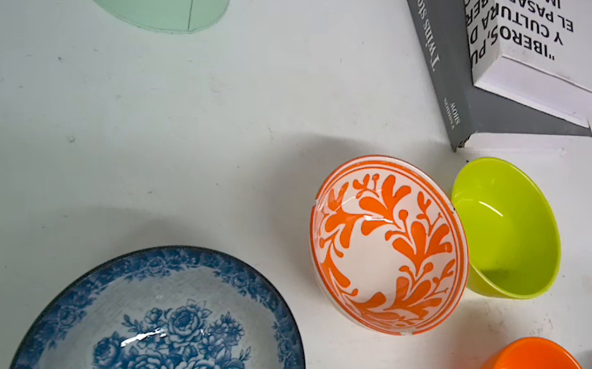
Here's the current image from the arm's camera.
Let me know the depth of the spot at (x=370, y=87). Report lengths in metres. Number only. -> 0.395
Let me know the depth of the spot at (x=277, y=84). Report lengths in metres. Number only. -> 0.365
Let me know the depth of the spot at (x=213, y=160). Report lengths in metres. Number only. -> 0.320
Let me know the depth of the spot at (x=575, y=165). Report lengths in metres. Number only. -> 0.447
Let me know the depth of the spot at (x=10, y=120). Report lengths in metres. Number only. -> 0.298
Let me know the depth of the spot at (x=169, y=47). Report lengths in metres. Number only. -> 0.350
